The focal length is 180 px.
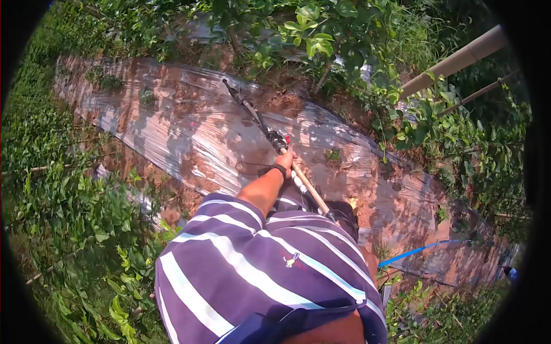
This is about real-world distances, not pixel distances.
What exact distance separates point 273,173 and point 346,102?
3.571 ft

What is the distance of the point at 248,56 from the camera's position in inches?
50.15

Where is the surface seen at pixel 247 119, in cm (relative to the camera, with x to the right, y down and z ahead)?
(-16.3, -35.7, 132.1)

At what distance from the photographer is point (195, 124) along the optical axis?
4.492 ft

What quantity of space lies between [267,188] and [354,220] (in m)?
0.542

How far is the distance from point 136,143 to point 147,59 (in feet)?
3.222

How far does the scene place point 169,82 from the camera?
1396 millimetres

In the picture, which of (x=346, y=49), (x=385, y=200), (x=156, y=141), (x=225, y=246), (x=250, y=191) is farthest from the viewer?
(x=156, y=141)

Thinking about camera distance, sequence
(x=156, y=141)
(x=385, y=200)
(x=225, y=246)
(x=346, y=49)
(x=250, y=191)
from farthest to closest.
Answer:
(x=156, y=141), (x=385, y=200), (x=346, y=49), (x=250, y=191), (x=225, y=246)

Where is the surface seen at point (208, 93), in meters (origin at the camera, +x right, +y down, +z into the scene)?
(-0.530, -0.639, 1.401)

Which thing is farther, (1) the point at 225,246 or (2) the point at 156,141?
(2) the point at 156,141

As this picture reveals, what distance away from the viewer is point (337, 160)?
1.228 metres

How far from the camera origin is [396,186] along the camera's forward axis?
1.193m

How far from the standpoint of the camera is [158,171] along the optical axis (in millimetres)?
1403

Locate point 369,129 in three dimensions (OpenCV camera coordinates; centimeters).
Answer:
(80.3, -29.2, 122.2)

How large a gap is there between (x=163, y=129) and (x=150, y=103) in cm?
38.9

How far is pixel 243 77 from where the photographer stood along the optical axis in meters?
1.309

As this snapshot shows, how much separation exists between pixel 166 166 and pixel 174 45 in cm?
129.6

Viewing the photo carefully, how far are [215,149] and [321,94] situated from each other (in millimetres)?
925

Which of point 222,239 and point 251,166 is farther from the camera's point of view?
point 251,166

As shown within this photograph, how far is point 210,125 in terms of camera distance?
1.364 metres

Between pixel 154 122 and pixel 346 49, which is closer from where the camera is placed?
pixel 346 49

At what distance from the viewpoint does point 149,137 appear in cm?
138.1
